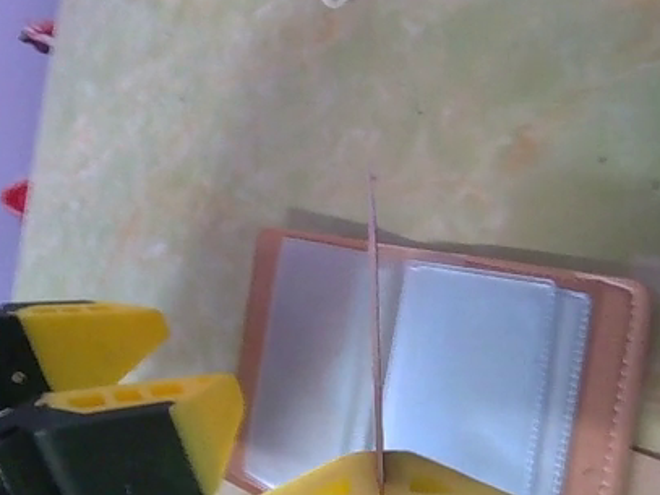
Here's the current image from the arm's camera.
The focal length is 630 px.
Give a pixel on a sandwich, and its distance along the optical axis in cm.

This image doesn't seem to have a sandwich in it.

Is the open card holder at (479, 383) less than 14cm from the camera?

No.

